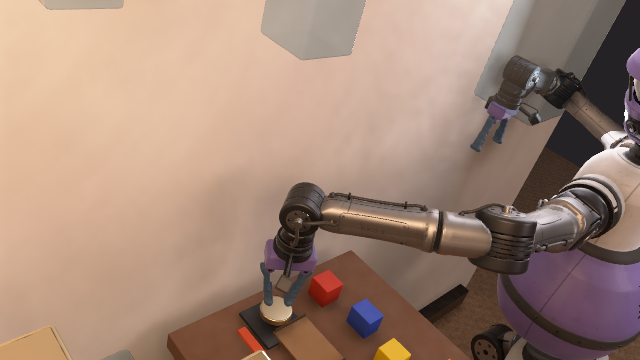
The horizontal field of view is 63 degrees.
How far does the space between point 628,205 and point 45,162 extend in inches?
44.17

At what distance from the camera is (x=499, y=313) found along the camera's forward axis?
2.427 m

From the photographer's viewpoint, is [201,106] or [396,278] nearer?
[201,106]

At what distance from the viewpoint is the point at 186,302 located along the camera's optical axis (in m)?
1.052

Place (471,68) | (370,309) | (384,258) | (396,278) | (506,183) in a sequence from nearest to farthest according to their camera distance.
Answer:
(370,309) < (471,68) < (384,258) < (396,278) < (506,183)

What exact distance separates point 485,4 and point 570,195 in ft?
1.503

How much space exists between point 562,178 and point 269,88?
339.7 centimetres

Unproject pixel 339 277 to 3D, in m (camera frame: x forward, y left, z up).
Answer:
(1.212, -0.045, -0.226)

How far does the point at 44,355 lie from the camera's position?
0.155 meters

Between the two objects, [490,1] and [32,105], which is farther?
[490,1]

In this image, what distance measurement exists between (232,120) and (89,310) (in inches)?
15.82

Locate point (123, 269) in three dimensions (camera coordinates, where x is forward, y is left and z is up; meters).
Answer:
(0.878, 0.330, -0.150)

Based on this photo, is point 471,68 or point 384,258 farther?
point 384,258

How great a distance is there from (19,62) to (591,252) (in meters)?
1.165

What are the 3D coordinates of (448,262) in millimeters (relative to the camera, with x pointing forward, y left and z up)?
(2087, -514, -330)

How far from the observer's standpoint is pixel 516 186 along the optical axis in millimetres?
2117

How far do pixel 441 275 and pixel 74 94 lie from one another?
5.746ft

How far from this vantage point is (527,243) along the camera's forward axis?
793 millimetres

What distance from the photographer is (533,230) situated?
797mm

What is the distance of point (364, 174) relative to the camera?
1.238 m

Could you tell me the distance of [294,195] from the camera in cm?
83.2

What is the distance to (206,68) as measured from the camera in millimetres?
757

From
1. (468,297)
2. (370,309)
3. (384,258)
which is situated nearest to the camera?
(370,309)
